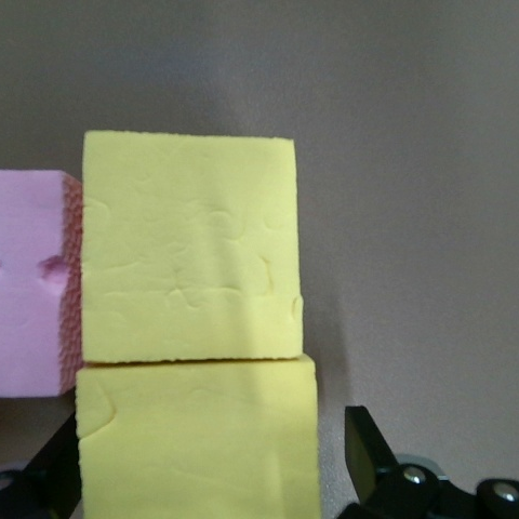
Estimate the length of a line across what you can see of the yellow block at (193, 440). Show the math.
Physical size ≈ 6.2 cm
Opposite edges: (80, 444), (315, 437)
Size in the image = √((315 - 80)² + (444 - 437)²) = 235 px
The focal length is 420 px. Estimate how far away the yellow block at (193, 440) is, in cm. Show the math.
Depth = focal length · physical size / size in the image = 420 · 6.2 / 235 = 11.1 cm
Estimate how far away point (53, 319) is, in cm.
10.8
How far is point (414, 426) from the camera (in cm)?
17.3
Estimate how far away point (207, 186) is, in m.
0.113
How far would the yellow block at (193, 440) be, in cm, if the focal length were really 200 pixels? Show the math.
Depth = focal length · physical size / size in the image = 200 · 6.2 / 235 = 5.3 cm
